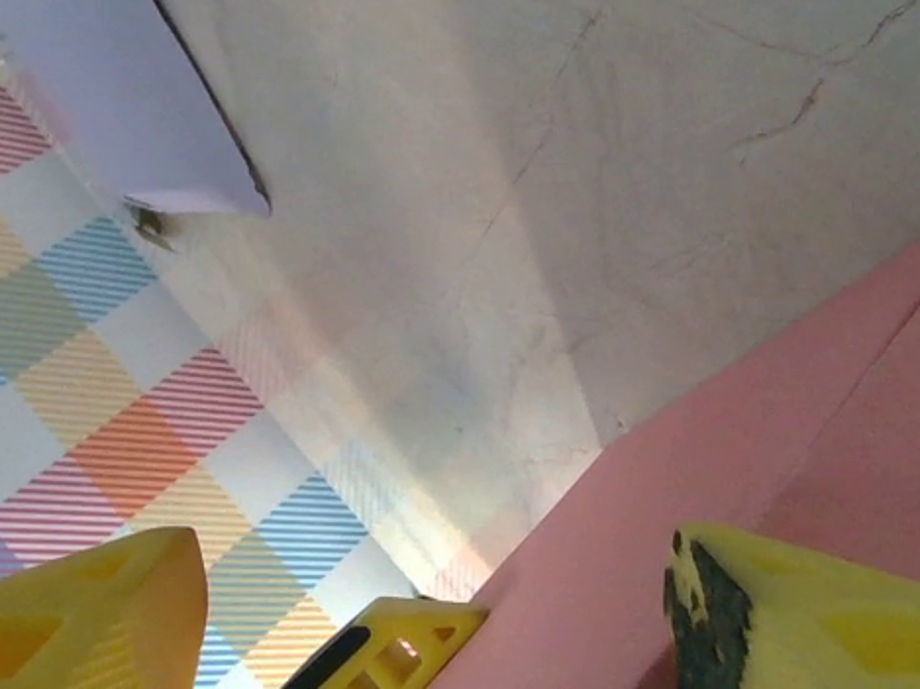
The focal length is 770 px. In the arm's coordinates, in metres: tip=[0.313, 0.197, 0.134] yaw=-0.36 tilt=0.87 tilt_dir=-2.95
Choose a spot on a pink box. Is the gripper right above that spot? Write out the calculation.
Pink box: at (824, 430)
Spot straight below the gripper: (883, 107)
Gap right in the picture ≈ 0.024 m (measured parallel to the ground, though from here the point appears left of the landing spot)
Gap up in the picture ≈ -0.020 m
Picture right, in the arm's axes = (cos(yaw), sin(yaw)) = (cos(-0.36), sin(-0.36)) = (0.936, -0.352)
Picture up, in the arm's axes = (-sin(yaw), cos(yaw)) = (0.352, 0.936)
Move = gap right × picture right + gap up × picture up = 0.024 × (0.936, -0.352) + (-0.020) × (0.352, 0.936) = (0.015, -0.027) m
Goal = tip + move = (0.313, 0.197) + (0.015, -0.027) = (0.328, 0.170) m
Distance to move = √(0.015² + (-0.027)²) = 0.031 m
Lined up (within 0.02 m)? 0.031 ≥ 0.02, so no
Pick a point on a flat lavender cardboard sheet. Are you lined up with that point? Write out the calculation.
Flat lavender cardboard sheet: at (77, 18)
Spot straight below the gripper: (883, 107)
Gap right in the picture ≈ -0.388 m
Gap up in the picture ≈ -0.138 m (measured parallel to the ground, though from here the point appears above the landing spot)
Picture right, in the arm's axes = (cos(yaw), sin(yaw)) = (cos(-0.36), sin(-0.36)) = (0.936, -0.352)
Picture up, in the arm's axes = (-sin(yaw), cos(yaw)) = (0.352, 0.936)
Move = gap right × picture right + gap up × picture up = -0.388 × (0.936, -0.352) + (-0.138) × (0.352, 0.936) = (-0.412, 0.007) m
Goal = tip + move = (0.313, 0.197) + (-0.412, 0.007) = (-0.099, 0.204) m
Distance to move = √((-0.412)² + 0.007²) = 0.412 m
Lined up (within 0.02 m)? 0.412 ≥ 0.02, so no
